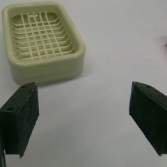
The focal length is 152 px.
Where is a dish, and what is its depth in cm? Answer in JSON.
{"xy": [42, 42], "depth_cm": 19.0}
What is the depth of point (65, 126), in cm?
14.4
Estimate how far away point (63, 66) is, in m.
0.158
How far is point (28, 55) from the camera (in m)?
0.176
